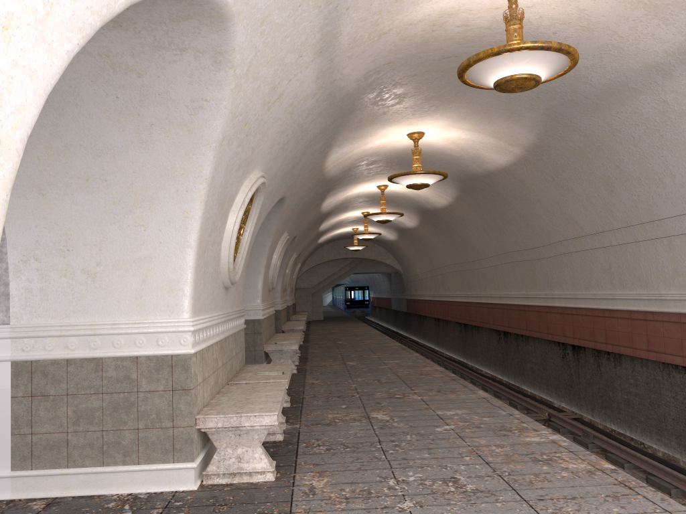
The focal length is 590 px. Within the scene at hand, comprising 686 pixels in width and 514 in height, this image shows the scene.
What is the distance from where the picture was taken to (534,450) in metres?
4.98

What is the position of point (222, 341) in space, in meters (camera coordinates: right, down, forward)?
(-1.18, 0.83, 5.83)

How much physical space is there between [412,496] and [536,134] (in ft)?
20.7

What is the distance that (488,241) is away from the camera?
577 inches

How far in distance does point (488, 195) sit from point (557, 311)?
2782 millimetres

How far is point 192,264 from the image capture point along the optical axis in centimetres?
439

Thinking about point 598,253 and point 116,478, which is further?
point 598,253

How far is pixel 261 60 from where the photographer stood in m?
4.00

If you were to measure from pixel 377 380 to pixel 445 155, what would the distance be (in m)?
4.60

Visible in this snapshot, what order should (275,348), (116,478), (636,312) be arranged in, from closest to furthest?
(116,478) → (636,312) → (275,348)

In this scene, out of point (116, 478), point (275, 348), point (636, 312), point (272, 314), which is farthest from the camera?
point (272, 314)

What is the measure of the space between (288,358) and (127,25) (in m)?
7.88

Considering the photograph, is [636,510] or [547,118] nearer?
[636,510]

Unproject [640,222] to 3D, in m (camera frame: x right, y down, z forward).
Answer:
(4.06, -0.47, 8.12)

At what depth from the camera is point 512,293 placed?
13.9 m

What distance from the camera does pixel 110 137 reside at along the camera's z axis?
400cm

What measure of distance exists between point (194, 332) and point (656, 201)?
6113 mm

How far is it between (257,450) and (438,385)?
14.8 ft

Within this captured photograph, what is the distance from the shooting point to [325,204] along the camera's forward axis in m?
14.7

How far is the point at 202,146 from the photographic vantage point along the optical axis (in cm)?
407

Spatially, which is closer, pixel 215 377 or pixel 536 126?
pixel 215 377

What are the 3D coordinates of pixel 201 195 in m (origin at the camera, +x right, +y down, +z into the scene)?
(-1.02, -0.44, 4.28)

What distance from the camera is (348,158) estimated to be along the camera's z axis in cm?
1050
